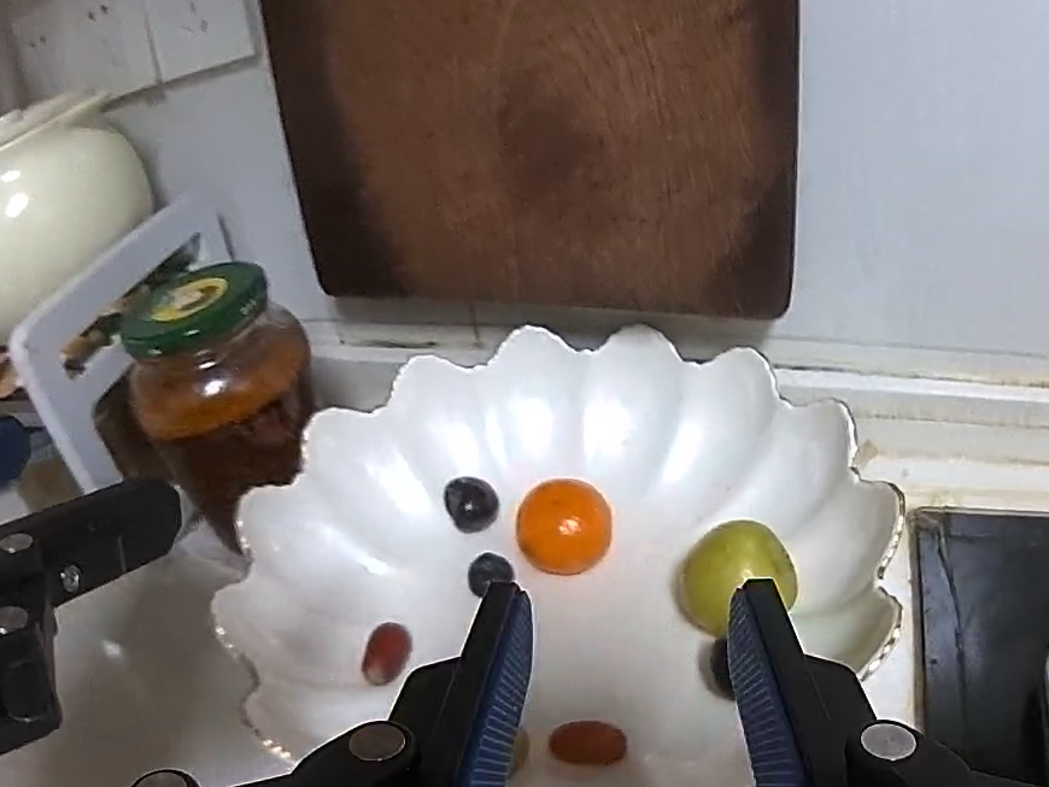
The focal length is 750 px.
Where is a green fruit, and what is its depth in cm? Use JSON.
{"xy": [736, 553], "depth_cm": 28.7}
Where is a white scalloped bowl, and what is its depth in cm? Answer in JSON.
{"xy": [689, 445], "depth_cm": 38.9}
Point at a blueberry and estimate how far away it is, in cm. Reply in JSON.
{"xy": [468, 499], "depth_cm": 36.2}
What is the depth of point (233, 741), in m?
0.278
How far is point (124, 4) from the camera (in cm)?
34.0
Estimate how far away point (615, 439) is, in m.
0.401
